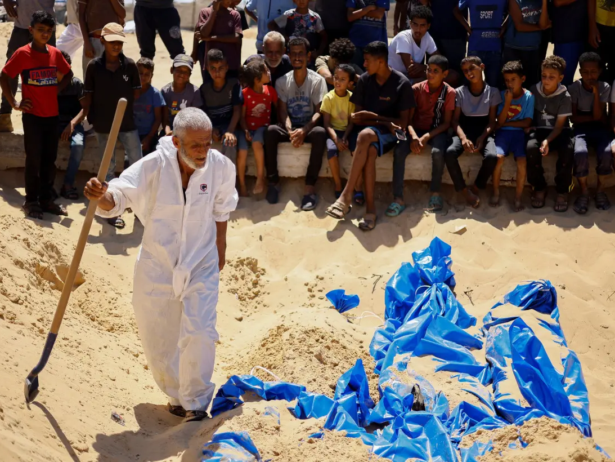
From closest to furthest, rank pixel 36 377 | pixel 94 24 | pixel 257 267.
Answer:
1. pixel 36 377
2. pixel 257 267
3. pixel 94 24

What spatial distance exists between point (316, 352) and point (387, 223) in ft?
7.59

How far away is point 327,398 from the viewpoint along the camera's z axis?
4465 millimetres

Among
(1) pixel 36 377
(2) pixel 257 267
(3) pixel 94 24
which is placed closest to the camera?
(1) pixel 36 377

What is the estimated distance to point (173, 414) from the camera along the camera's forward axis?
4585mm

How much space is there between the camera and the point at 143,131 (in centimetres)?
746

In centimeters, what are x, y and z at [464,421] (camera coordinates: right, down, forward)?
(95, 115, 443)

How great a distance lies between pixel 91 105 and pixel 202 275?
344cm

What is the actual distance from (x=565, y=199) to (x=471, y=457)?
3614 millimetres

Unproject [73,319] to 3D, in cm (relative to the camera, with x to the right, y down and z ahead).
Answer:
(-171, 65, 537)

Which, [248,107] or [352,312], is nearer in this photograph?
[352,312]

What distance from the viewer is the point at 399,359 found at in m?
5.12

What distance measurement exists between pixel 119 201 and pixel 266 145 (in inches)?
131

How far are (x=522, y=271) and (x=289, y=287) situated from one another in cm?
198

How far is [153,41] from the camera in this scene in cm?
844

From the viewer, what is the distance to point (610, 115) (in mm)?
6937

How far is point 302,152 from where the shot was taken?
736cm

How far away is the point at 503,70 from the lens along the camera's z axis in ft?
22.7

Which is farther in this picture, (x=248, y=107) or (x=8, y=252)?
(x=248, y=107)

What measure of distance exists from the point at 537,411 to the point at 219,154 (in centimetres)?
245

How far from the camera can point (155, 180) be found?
4.25m

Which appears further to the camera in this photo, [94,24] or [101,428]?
[94,24]

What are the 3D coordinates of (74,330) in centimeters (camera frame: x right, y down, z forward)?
(-164, 70, 516)
